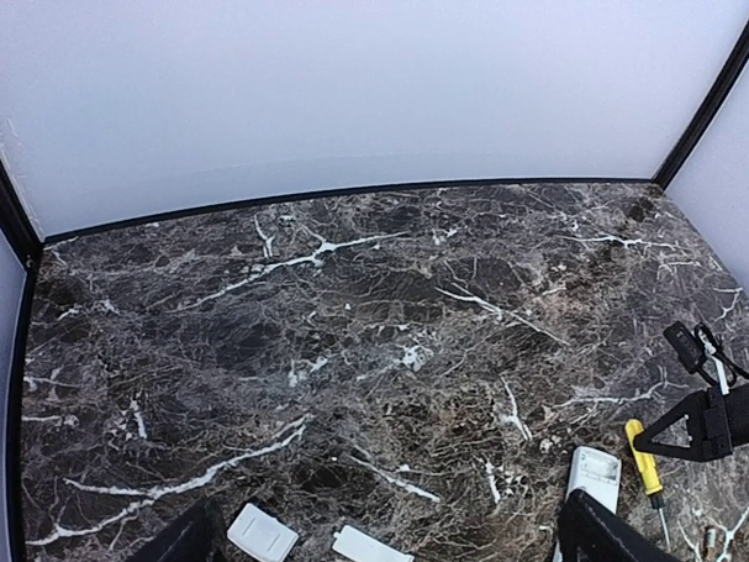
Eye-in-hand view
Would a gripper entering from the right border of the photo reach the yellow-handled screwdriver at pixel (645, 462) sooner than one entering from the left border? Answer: Yes.
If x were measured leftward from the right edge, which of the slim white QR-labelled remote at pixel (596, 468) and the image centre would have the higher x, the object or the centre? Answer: The centre.
